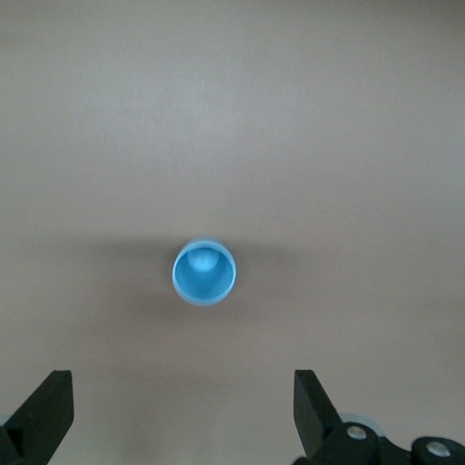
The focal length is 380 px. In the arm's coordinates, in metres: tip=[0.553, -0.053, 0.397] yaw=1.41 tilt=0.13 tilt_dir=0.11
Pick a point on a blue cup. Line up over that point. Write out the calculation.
Blue cup: pixel (203, 268)
Where the gripper would land: (191, 222)
Gap right in the picture ≈ 0.015 m
Gap up in the picture ≈ -0.069 m
Picture right, in the arm's axes = (cos(yaw), sin(yaw)) = (cos(1.41), sin(1.41)) = (0.160, 0.987)
Picture up, in the arm's axes = (-sin(yaw), cos(yaw)) = (-0.987, 0.160)
Move = gap right × picture right + gap up × picture up = 0.015 × (0.160, 0.987) + (-0.069) × (-0.987, 0.160) = (0.071, 0.004) m
Target = tip + move = (0.553, -0.053) + (0.071, 0.004) = (0.624, -0.049) m
Length of the move = √(0.071² + 0.004²) = 0.071 m
Lined up before moving (within 0.02 m)? 0.071 ≥ 0.02, so no
